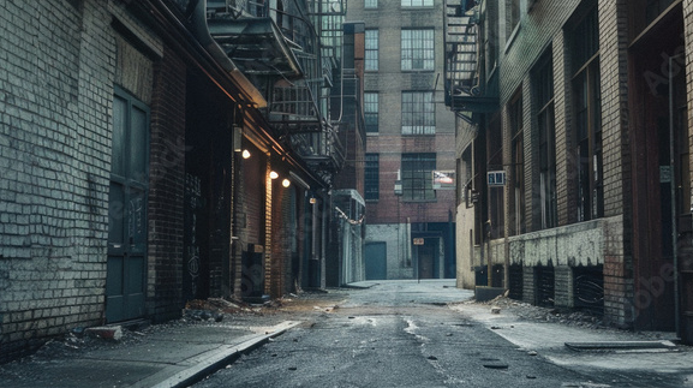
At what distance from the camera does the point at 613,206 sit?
1074 centimetres

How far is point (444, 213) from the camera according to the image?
156ft

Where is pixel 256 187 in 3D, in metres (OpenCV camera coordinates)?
(-2.14, -0.14, 18.72)

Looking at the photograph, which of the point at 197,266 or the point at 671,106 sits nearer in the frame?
the point at 671,106

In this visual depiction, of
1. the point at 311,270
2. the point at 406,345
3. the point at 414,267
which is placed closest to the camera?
the point at 406,345

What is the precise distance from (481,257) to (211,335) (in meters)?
16.6

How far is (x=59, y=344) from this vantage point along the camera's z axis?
25.4ft

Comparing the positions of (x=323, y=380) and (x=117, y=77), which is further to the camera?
(x=117, y=77)

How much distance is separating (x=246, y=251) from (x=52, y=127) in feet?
31.3

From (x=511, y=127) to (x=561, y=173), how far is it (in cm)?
629

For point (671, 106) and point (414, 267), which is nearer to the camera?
point (671, 106)

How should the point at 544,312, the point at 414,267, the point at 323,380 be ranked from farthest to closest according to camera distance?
the point at 414,267 → the point at 544,312 → the point at 323,380

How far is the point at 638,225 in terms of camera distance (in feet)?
33.5

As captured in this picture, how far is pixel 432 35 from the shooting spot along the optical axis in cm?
4886

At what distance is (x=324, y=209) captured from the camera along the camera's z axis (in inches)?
1249

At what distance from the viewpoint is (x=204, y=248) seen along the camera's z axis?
14959 millimetres

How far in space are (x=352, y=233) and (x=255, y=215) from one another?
22044 millimetres

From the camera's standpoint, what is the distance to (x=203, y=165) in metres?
14.9

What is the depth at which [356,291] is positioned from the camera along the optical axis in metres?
29.2

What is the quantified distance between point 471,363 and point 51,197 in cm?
429

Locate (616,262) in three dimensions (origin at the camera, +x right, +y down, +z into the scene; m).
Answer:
(3.68, 0.93, 10.47)

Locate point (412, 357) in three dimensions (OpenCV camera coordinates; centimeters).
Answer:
(64, 157, 749)

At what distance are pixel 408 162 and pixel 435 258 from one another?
21.5ft
